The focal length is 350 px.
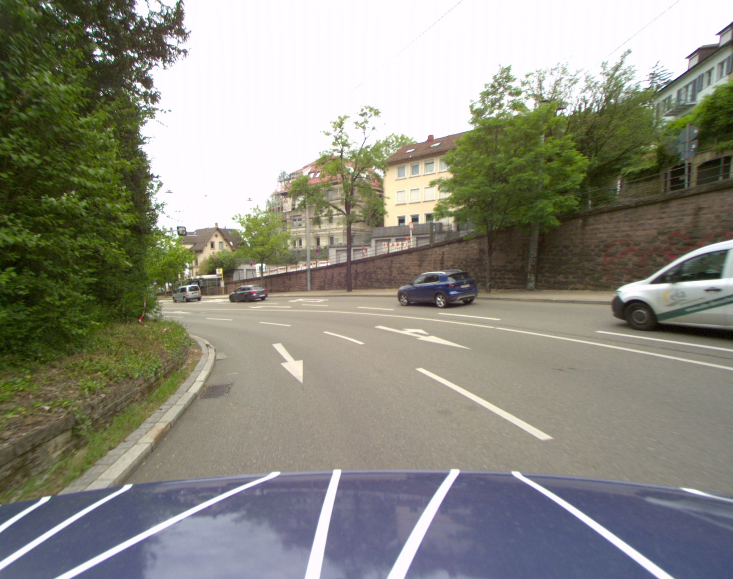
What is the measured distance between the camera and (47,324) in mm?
4037

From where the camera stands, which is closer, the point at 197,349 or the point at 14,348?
the point at 14,348

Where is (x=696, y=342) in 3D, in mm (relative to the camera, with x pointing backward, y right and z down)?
(-7000, 6054, 998)

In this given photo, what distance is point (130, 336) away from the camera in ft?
24.2

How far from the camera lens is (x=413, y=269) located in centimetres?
2715

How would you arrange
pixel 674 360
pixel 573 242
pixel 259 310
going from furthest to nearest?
pixel 259 310 > pixel 573 242 > pixel 674 360

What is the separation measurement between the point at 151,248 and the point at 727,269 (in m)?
13.5

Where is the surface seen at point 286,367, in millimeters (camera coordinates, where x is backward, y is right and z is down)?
(-7790, -1863, 1772)

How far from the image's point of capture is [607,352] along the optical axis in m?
6.82

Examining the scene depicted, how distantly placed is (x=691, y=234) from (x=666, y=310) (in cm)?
871

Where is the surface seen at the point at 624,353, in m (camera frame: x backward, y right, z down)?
(-6.78, 4.67, 1.19)

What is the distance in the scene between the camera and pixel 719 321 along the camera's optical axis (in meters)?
6.51

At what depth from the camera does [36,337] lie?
3.95m

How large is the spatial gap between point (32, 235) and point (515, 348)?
8274 millimetres

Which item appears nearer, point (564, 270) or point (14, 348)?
point (14, 348)

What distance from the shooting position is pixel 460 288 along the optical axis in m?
14.4

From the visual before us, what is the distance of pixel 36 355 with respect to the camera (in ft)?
13.5

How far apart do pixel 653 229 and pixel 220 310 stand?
24863 mm

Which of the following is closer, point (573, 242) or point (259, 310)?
point (573, 242)

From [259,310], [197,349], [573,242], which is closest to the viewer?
[197,349]

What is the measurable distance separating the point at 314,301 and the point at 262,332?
1179cm

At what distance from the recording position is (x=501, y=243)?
69.9 feet

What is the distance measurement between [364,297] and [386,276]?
197 inches
